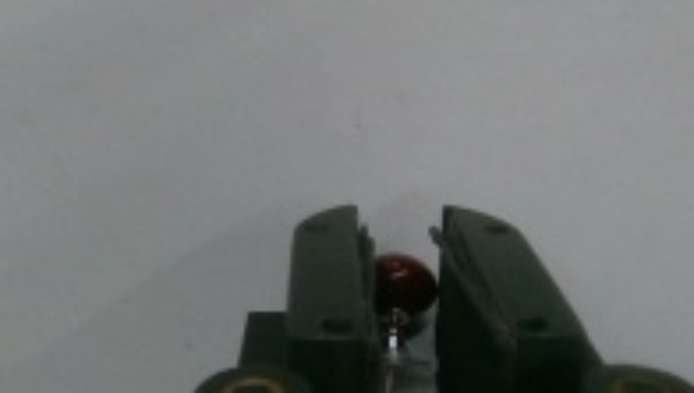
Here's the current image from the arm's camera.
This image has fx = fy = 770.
A string stretched from the spot at pixel x=394, y=168 to the small red bead at x=405, y=281 would measure 3.3 centimetres.
From where the picture was taken, the small red bead at x=405, y=281 is about 9.6 centimetres away.
The spot at pixel x=646, y=292 has a depth from the camera of 11.8 centimetres.
In camera coordinates, the spot at pixel x=401, y=217 has a depth of 12.2 centimetres.
